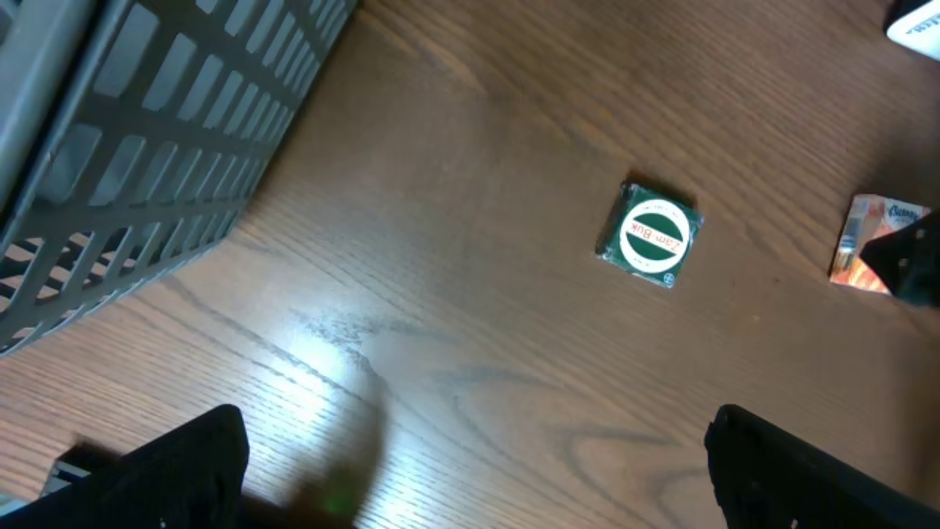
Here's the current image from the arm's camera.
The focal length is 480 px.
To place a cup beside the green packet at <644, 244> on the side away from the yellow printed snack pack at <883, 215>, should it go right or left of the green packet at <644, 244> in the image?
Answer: left
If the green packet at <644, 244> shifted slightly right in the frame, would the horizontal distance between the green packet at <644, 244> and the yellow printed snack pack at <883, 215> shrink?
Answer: yes
